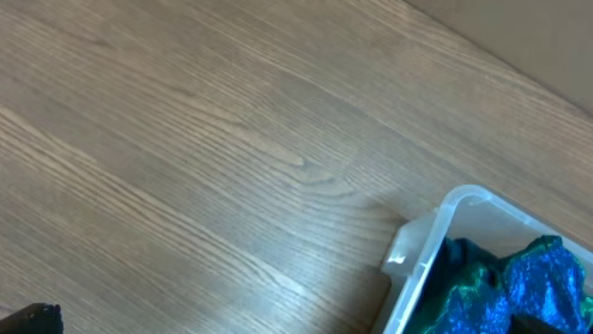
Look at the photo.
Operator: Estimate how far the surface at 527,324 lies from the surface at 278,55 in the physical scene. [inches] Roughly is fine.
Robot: ~19 in
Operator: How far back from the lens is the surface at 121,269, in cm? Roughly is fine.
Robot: ~46 cm
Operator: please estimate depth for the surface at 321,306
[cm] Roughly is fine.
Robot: ~50 cm
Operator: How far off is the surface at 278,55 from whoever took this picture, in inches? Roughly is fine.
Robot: ~22 in
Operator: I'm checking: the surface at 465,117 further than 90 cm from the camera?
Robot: no
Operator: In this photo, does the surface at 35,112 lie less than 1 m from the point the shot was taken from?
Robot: yes
